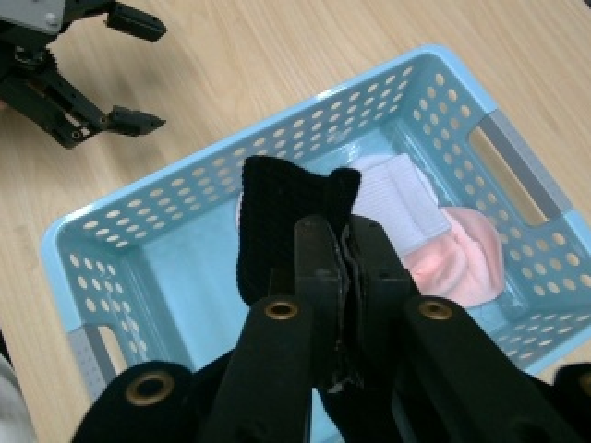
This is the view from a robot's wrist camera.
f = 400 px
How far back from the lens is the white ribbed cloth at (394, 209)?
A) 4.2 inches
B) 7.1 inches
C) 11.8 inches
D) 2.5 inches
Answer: C
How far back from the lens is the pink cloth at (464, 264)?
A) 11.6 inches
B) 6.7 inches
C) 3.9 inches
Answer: A
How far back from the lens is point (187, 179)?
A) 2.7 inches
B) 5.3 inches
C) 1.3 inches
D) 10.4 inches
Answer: D
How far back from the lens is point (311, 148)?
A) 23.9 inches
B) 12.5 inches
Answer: B
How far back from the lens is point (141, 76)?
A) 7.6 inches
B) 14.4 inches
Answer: B
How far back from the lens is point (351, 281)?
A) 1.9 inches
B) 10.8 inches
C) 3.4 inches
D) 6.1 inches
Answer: C
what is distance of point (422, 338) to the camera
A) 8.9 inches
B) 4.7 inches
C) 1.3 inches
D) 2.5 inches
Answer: D
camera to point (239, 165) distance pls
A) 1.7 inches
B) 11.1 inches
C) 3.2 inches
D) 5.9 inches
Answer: B
